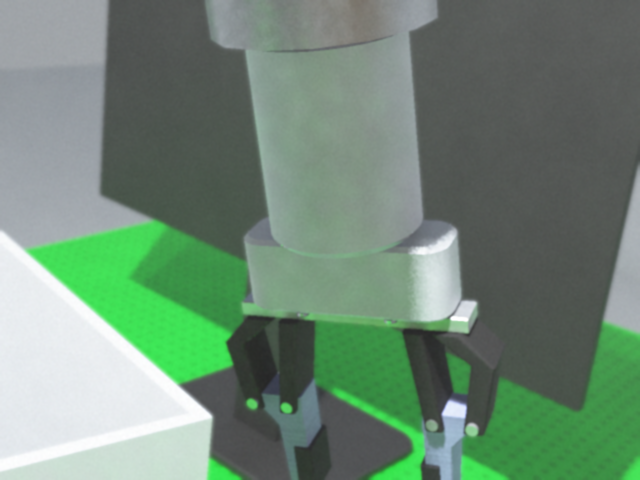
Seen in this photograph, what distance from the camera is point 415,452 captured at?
90.0 cm

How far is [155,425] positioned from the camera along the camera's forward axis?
0.468 meters

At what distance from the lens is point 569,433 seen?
3.179ft

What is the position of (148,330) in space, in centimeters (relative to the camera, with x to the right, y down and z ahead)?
(-19.1, 10.1, 108.3)

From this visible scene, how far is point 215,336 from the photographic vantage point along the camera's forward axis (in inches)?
42.84

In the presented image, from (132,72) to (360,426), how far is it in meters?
0.411

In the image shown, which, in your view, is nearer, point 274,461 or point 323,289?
point 323,289

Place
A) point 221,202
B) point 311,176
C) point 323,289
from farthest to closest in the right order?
1. point 221,202
2. point 323,289
3. point 311,176

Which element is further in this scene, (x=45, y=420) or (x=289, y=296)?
(x=45, y=420)

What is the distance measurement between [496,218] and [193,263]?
663mm

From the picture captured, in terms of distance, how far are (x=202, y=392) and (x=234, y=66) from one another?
31.4 cm

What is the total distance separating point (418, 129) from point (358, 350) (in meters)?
0.416

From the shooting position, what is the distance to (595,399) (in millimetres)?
1048

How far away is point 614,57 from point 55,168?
11.359ft

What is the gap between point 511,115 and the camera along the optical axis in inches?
26.86

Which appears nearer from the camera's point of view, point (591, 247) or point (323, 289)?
point (323, 289)

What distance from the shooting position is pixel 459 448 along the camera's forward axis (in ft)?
1.231

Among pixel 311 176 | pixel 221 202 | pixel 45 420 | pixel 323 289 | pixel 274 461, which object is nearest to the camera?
pixel 311 176

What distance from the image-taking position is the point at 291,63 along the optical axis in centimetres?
30.2

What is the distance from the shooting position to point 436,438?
364mm

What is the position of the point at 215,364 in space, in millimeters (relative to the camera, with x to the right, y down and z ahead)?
(-110, 131, 1023)

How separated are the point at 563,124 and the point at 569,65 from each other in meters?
0.039

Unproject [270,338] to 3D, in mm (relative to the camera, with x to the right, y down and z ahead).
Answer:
(-43, 86, 850)
